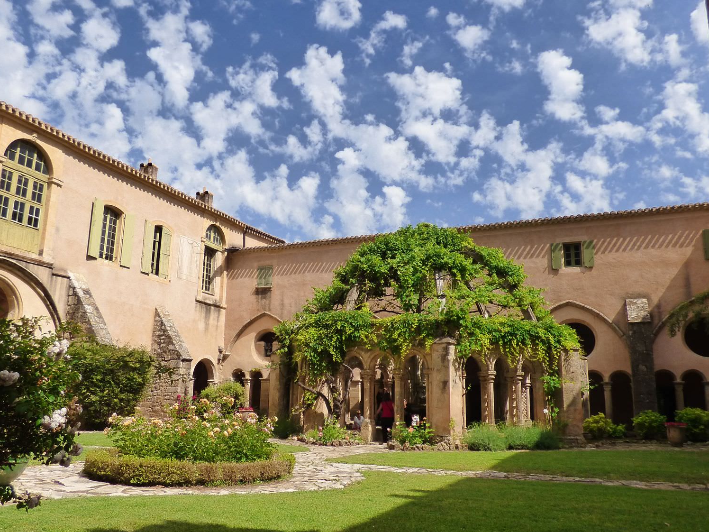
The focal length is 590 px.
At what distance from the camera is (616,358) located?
20012 millimetres

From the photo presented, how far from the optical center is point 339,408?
51.4ft

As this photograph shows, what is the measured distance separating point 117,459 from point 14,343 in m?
5.24

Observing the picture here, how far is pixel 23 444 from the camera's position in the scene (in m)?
3.53

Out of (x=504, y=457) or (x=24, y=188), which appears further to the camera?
(x=24, y=188)

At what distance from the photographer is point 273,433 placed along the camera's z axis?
1632 centimetres

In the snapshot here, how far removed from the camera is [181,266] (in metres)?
23.5

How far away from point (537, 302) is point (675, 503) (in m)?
10.4

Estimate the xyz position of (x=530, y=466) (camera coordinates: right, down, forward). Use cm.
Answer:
(296, 339, 1023)

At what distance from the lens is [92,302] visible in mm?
18412

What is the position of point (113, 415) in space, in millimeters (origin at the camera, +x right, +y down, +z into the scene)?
(-3734, 2309, 8938)

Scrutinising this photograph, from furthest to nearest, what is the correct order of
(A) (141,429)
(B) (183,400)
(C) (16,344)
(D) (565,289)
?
(D) (565,289)
(B) (183,400)
(A) (141,429)
(C) (16,344)

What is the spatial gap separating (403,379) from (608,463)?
18.2 feet

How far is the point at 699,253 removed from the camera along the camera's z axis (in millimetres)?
19751

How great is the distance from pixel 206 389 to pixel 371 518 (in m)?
13.2

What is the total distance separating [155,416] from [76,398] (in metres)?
4.07

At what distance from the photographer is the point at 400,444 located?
46.1 ft

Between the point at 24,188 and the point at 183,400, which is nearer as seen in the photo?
the point at 183,400

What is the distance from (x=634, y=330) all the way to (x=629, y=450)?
6.45 meters

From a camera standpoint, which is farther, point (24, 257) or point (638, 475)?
point (24, 257)

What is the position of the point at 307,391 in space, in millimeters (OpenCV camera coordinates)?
(-1266, 3349, 15693)

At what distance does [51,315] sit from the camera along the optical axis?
17691 mm

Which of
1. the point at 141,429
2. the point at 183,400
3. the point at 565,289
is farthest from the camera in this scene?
the point at 565,289
